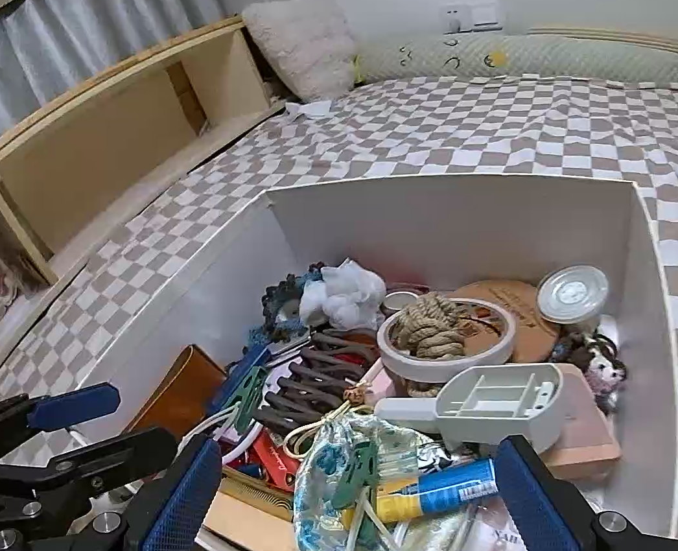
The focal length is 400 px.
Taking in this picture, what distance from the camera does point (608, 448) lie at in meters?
0.155

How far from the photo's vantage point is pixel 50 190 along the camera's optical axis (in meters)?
0.746

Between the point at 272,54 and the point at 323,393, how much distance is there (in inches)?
36.15

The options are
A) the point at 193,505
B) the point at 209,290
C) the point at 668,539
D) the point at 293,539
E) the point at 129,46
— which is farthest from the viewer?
the point at 129,46

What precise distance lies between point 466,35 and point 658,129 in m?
0.593

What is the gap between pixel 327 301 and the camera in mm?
290

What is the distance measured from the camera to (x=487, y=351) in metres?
0.208

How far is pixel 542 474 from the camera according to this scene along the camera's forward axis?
0.080m

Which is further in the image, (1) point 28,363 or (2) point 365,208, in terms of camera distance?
(1) point 28,363

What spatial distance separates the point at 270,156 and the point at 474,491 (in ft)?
2.331

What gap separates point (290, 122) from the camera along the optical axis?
884 mm

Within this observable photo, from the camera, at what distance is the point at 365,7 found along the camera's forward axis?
1.000 meters

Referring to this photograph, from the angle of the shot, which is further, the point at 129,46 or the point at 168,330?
the point at 129,46

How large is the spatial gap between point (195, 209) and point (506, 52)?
0.793m

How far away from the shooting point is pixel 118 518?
64 mm

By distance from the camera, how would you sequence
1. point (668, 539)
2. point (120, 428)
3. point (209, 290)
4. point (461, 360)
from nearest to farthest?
1. point (668, 539)
2. point (461, 360)
3. point (120, 428)
4. point (209, 290)

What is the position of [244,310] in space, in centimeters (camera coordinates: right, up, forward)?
(-8.3, -3.0, 34.2)

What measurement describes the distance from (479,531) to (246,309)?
26.0 cm

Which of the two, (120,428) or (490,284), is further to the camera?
(490,284)

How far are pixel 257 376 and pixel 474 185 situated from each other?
20.3 centimetres

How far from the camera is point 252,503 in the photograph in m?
0.200

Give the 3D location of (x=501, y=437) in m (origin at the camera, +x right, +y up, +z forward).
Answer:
(0.070, -0.068, 0.151)

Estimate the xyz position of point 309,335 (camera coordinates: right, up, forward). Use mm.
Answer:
(-22, -45, 301)
